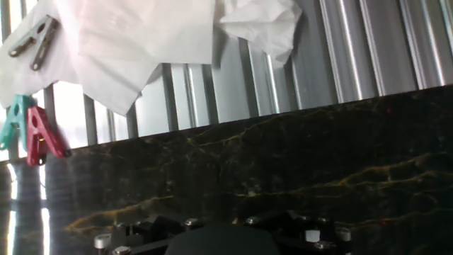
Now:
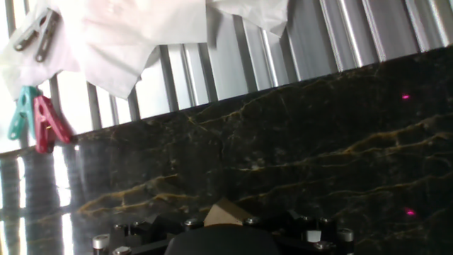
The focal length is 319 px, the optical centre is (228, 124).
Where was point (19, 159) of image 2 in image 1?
[7, 170]
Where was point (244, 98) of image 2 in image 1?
[245, 123]
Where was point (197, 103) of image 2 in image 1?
[198, 124]
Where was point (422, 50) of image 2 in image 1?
[421, 88]
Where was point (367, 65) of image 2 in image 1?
[367, 99]
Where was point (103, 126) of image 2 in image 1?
[99, 142]
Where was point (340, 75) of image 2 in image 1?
[340, 107]
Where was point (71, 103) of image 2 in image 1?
[66, 115]
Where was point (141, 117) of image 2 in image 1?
[140, 135]
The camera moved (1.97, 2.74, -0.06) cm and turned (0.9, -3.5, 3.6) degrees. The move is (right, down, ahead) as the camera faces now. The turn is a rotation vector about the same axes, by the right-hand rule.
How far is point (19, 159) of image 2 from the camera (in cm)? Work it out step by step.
Same point in image 1: (7, 170)
Lens distortion: small
Corrected for the turn = (7, 170) rotated by (-0.9, 3.5, -3.6) degrees = (37, 186)
Parallax in y = 186 - 159 = 27 px
Pixels from centre = 186 - 124 = 62 px
Depth = (focal length × move down - pixels from centre × move ahead) / parallax = (319 × 2.74 - 62 × (-0.06)) / 27 = (874.06 - (-3.72)) / 27 = 877.78 / 27 = 32.5 cm
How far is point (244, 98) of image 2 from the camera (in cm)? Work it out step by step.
Same point in image 1: (245, 123)
Lens distortion: small
Corrected for the turn = (245, 123) rotated by (-0.9, 3.5, -3.6) degrees = (265, 126)
Parallax in y = 126 - 98 = 28 px
Pixels from centre = 126 - 124 = 2 px
Depth = (focal length × move down - pixels from centre × move ahead) / parallax = (319 × 2.74 - 2 × (-0.06)) / 28 = (874.06 - (-0.12)) / 28 = 874.18 / 28 = 31.2 cm
